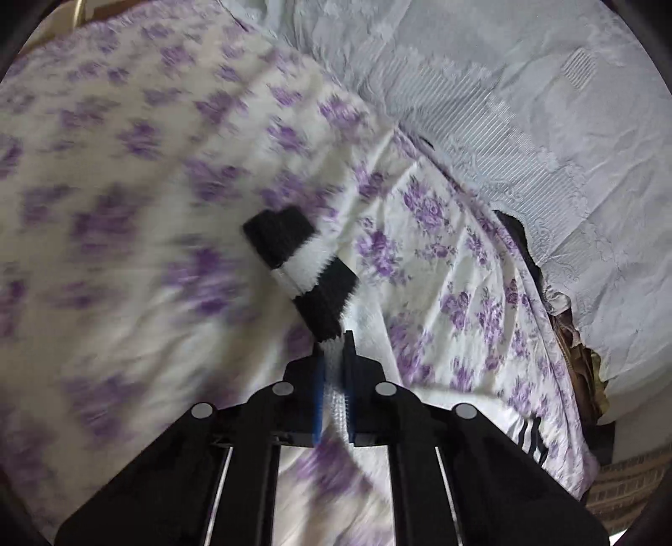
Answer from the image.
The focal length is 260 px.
| farther object (the spot at (218, 166) | the bed at (126, 177)) | the spot at (218, 166) |
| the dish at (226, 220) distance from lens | dish not visible |
| viewer distance to the spot at (196, 343) | 12.4 centimeters |
| distance between the spot at (507, 271) and the spot at (229, 160) | 38.7 centimeters |
